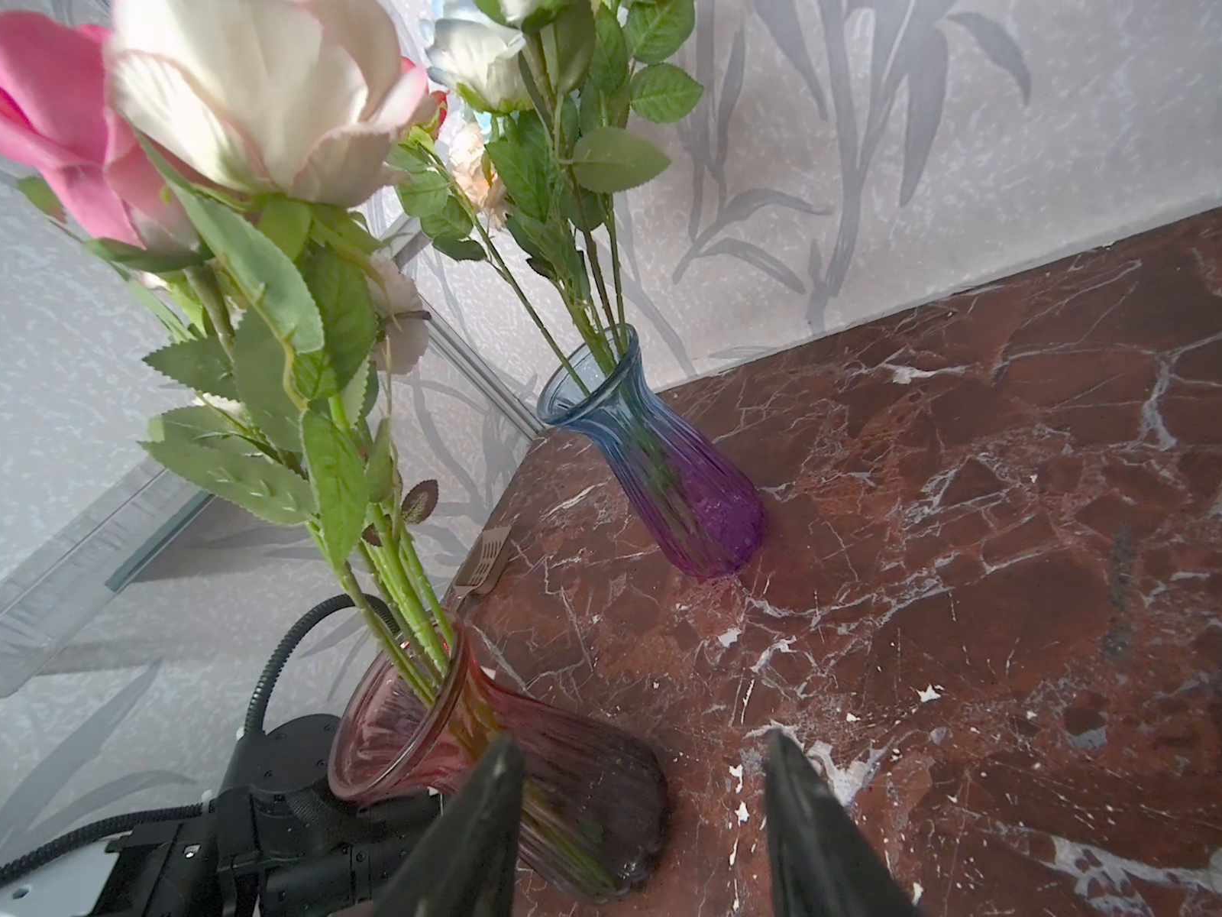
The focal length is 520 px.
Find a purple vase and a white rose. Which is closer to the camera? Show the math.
Purple vase: pixel (697, 504), depth ≈ 45.2 cm
White rose: pixel (269, 90), depth ≈ 13.2 cm
Depths: 13.2 < 45.2
Closer to the camera: white rose
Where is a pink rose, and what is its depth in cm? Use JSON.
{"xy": [30, 106], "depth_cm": 13.1}
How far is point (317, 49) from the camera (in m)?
0.132
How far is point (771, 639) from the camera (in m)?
0.418
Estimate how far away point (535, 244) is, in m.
0.369
